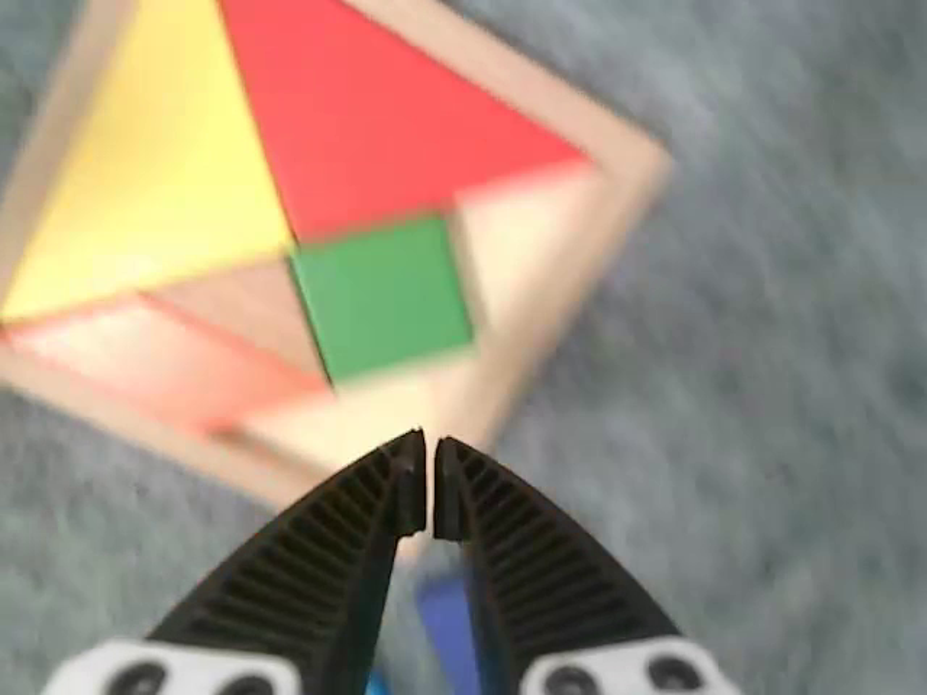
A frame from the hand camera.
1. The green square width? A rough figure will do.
~4 cm
